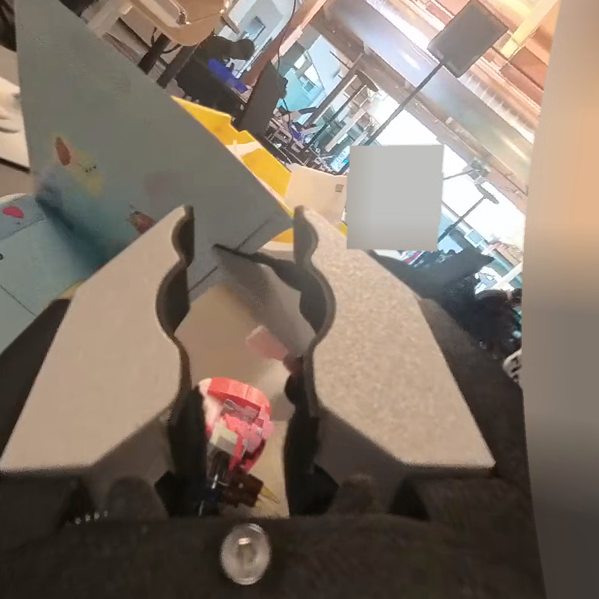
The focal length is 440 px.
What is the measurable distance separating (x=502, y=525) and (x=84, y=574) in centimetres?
5.1

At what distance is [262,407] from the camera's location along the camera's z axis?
26.5cm

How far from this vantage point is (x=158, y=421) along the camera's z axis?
6.9 centimetres

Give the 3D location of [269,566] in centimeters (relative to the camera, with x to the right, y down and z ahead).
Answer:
(-0.4, 3.0, 5.4)

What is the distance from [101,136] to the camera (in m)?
0.172

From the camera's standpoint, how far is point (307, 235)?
0.402ft

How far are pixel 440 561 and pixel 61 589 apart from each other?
42mm

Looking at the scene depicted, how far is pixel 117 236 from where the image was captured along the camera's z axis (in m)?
0.242

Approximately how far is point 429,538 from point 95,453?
0.150ft

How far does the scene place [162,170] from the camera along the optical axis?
0.172m

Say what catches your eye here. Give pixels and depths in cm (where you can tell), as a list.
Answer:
- lifted pale blue paper page [101, 128]: 16.8 cm
- yellow plastic bin [231, 137]

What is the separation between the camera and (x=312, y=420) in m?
0.080

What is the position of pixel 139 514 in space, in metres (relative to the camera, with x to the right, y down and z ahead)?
(-0.021, 0.027, 0.058)

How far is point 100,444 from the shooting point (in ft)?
0.213
